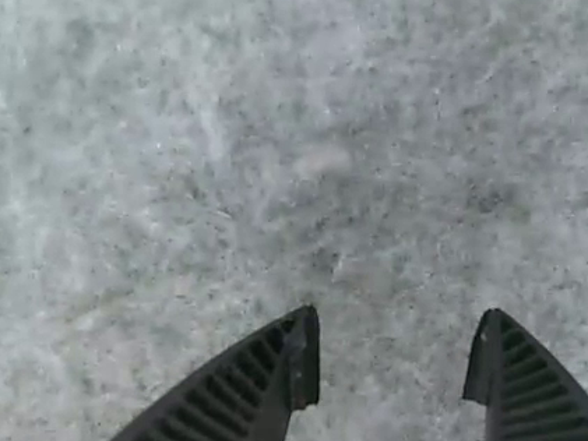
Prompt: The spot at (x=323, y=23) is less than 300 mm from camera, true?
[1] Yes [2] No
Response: [1] Yes

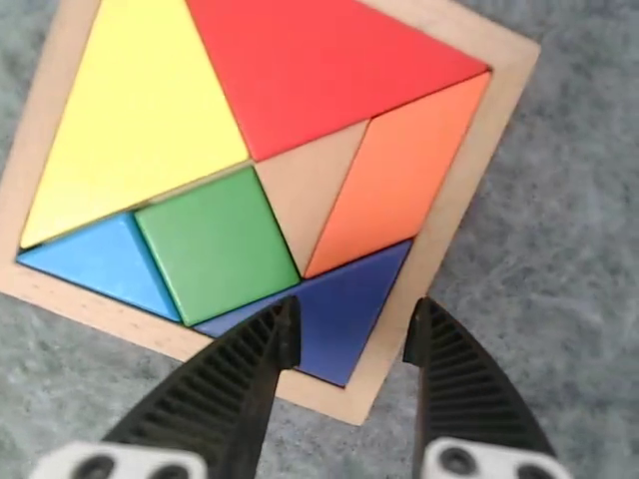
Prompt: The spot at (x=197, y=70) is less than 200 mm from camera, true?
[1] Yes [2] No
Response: [1] Yes

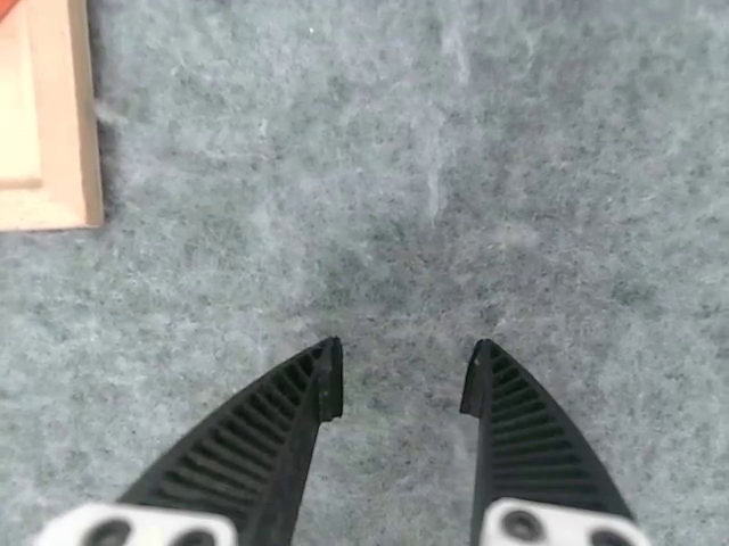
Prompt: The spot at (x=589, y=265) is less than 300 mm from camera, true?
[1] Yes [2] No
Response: [1] Yes

